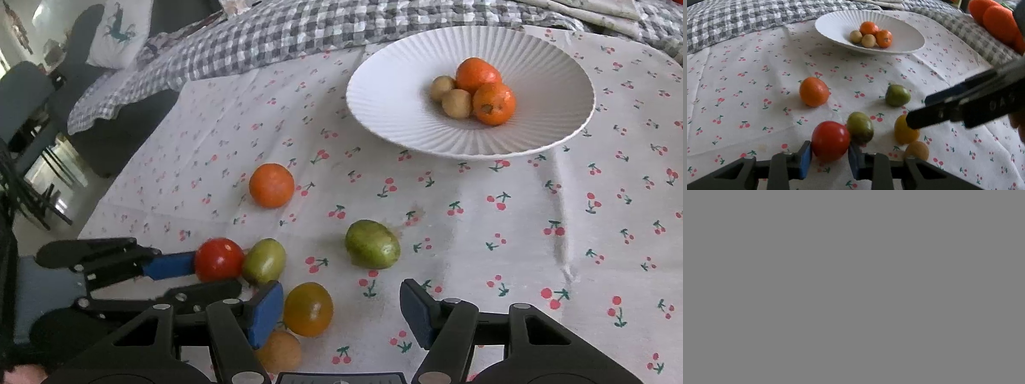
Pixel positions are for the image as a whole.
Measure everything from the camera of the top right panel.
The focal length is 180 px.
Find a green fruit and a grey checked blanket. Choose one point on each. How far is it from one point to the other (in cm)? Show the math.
Green fruit: at (860, 127), depth ≈ 17.5 cm
Grey checked blanket: at (737, 16), depth ≈ 36.1 cm
Offset in the image plane ≈ 35.3 cm
Depth offset = 36.1 − 17.5 = 18.6 cm
Distance = √(offset in the image plane² + depth offset²) = √(35.3² + 18.6²) = 39.9 cm
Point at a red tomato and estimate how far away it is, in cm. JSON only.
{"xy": [831, 144], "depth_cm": 13.4}
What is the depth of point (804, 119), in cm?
20.4
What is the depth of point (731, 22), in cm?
35.5
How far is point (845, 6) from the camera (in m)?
0.45
